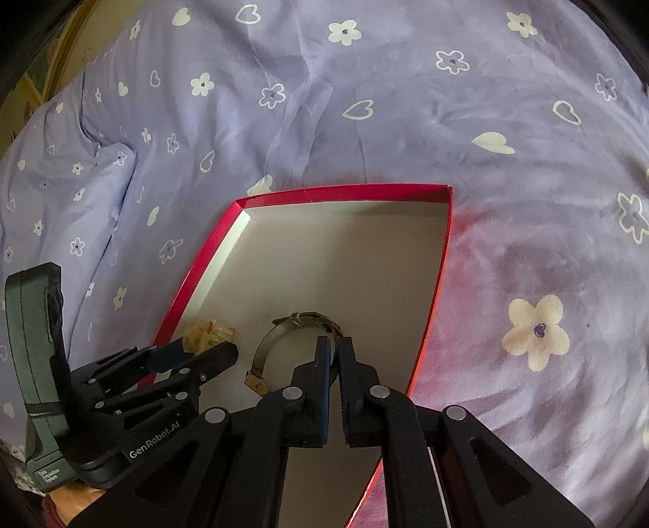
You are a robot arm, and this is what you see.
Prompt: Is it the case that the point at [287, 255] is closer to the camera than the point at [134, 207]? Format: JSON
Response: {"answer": true}

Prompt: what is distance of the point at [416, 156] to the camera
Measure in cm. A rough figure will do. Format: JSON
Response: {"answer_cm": 18}

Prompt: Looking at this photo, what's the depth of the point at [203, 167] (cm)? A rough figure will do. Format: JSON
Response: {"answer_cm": 32}

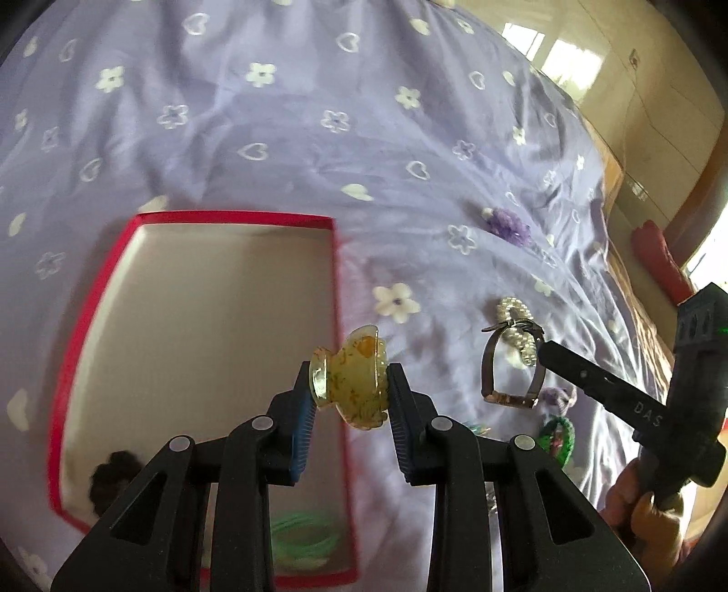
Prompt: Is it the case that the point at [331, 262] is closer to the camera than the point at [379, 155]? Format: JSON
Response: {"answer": true}

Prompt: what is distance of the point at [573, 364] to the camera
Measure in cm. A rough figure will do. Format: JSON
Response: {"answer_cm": 14}

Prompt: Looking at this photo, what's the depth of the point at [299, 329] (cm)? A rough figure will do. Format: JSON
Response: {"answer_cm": 21}

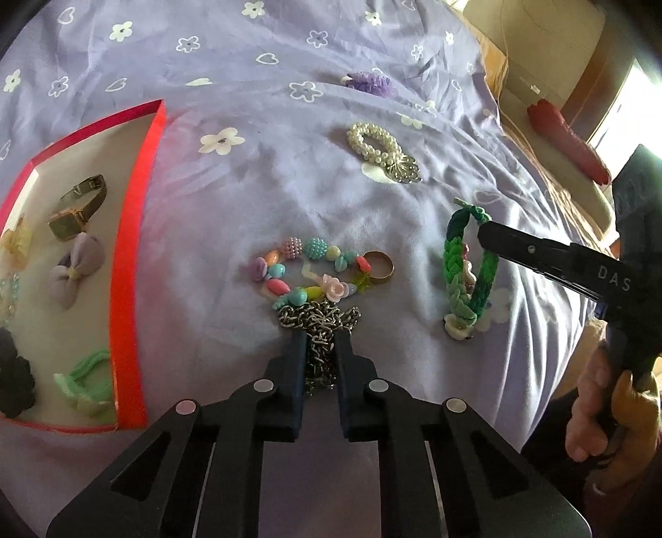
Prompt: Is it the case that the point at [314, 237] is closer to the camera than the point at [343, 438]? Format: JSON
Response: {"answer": false}

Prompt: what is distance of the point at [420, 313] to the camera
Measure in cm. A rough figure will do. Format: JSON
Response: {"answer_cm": 15}

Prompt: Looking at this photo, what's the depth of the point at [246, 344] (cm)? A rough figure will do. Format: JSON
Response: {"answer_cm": 12}

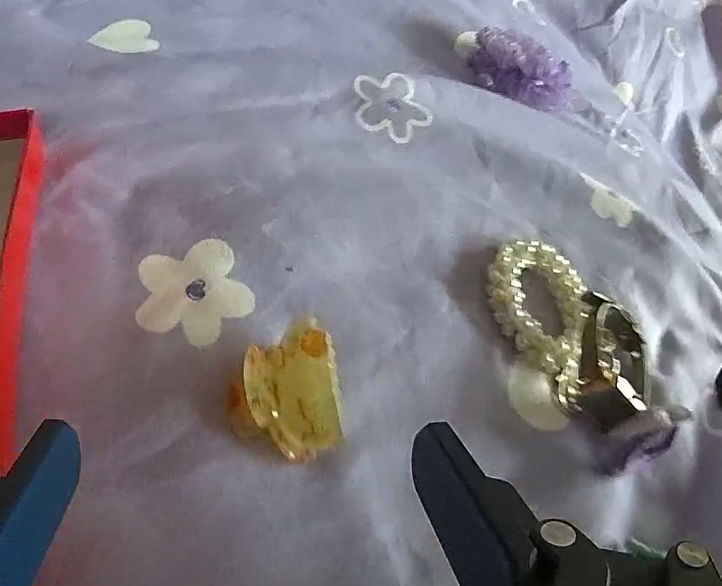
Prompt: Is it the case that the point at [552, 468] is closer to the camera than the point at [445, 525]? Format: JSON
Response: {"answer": false}

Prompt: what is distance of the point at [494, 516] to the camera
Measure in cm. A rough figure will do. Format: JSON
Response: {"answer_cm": 8}

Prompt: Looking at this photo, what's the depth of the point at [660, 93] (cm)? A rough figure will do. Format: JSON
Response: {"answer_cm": 50}

